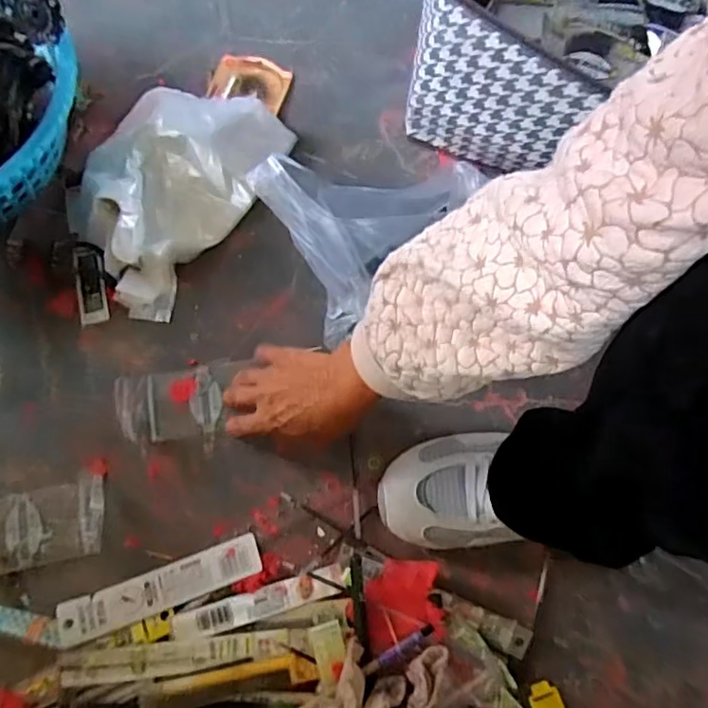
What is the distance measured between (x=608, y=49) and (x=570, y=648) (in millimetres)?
600

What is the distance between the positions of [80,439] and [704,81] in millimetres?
541

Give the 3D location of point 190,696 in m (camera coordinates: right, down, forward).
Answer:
(-0.129, 0.269, 0.469)

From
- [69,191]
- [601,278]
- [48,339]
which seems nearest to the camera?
[601,278]

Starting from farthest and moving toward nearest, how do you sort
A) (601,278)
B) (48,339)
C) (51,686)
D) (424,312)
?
(48,339) > (51,686) > (424,312) > (601,278)

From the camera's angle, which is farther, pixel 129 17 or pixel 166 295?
pixel 129 17

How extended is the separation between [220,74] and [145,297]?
0.299 meters

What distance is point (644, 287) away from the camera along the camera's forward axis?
23.3 cm

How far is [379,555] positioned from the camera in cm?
52.4

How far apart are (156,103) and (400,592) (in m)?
0.544

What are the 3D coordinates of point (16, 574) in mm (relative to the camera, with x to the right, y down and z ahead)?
(-294, 192, 518)

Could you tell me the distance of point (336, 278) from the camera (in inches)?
20.82

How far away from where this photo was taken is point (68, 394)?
563 mm

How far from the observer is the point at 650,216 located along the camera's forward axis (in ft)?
0.675

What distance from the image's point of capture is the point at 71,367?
57.2 centimetres

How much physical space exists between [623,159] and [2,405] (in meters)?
0.557

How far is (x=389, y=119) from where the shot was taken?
689 millimetres

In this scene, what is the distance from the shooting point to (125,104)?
0.675 m

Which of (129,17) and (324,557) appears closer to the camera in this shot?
(324,557)

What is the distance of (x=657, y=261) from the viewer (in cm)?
21.7

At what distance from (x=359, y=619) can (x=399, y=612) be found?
35 millimetres

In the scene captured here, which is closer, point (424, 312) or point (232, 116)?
point (424, 312)

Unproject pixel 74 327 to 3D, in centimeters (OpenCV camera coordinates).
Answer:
(-27.5, -2.6, 58.6)
